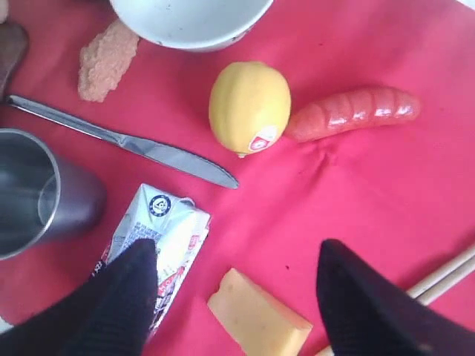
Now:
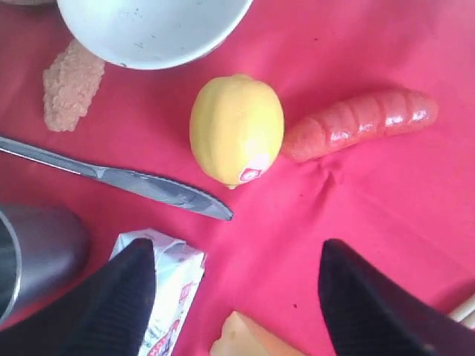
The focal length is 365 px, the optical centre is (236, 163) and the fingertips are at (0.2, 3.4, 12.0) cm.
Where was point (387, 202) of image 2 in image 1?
[373, 183]
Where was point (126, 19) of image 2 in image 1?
[159, 13]
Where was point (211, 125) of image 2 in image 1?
[230, 97]
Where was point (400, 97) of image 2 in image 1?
[389, 92]
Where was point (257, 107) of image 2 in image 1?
[271, 85]
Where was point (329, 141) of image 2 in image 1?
[328, 124]
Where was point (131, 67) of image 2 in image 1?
[166, 45]
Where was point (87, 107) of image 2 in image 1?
[117, 82]
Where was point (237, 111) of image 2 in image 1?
[252, 89]
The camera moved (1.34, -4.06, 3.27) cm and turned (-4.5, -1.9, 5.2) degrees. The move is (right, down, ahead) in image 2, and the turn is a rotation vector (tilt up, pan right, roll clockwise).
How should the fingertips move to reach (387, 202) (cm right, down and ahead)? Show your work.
In image 1: (373, 183)
Lens distortion: small
With the camera's turn undone = (373, 183) rotated by (4.5, 1.9, -5.2) degrees = (387, 141)
Disparity in y = 141 - 202 = -61 px
Pixels from centre = 141 - 163 = -22 px
Depth = (focal length · move down - pixels from centre · move ahead) / disparity = (365 · (-4.06) - (-22) · 3.27) / (-61) = (-1481.9 - (-71.94)) / (-61) = -1409.96 / (-61) = 23.1 cm
Right of the camera = (x - centre x) · depth / focal length = (387 - 236) · 23.1 / 365 = 9.6 cm
Down from the camera = (y - centre y) · depth / focal length = (202 - 163) · 23.1 / 365 = 2.5 cm
From the fingertips = (right, down, depth) - fingertips = (9.6, 2.5, 23.1) - (0.2, 3.4, 12.0) = (9.4, -0.9, 11.1) cm
Would the fingertips close on that exact spot? no
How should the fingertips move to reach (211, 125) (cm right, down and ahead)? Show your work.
In image 1: (230, 97)
Lens distortion: small
With the camera's turn undone = (230, 97) rotated by (4.5, 1.9, -5.2) degrees = (235, 67)
Disparity in y = 67 - 125 = -58 px
Pixels from centre = 67 - 163 = -96 px
Depth = (focal length · move down - pixels from centre · move ahead) / disparity = (365 · (-4.06) - (-96) · 3.27) / (-58) = (-1481.9 - (-313.92)) / (-58) = -1167.98 / (-58) = 20.1 cm
Right of the camera = (x - centre x) · depth / focal length = (211 - 236) · 20.1 / 365 = -1.4 cm
Down from the camera = (y - centre y) · depth / focal length = (125 - 163) · 20.1 / 365 = -2.1 cm
From the fingertips = (right, down, depth) - fingertips = (-1.4, -2.1, 20.1) - (0.2, 3.4, 12.0) = (-1.6, -5.5, 8.1) cm
Would the fingertips close on that exact spot? no
